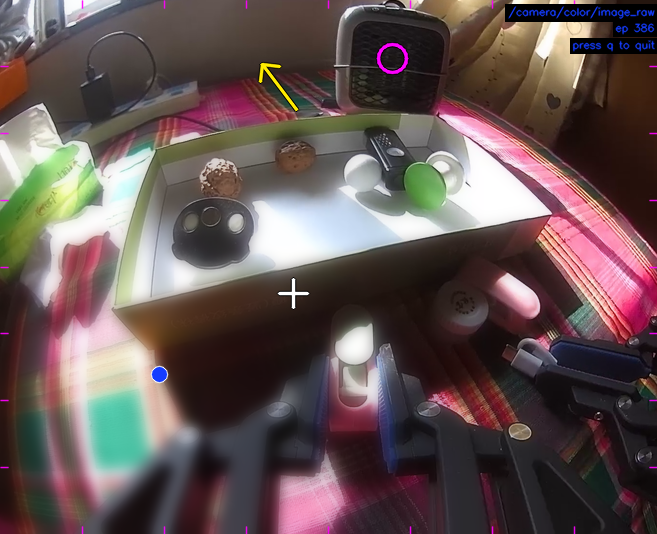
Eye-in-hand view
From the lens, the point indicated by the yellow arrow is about 18.3 inches away.
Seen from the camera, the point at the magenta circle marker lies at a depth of 9.4 inches.
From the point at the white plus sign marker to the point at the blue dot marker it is 3.0 inches.
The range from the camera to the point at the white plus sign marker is 4.7 inches.
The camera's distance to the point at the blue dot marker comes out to 4.6 inches.
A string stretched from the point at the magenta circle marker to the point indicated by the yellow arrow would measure 13.7 inches.
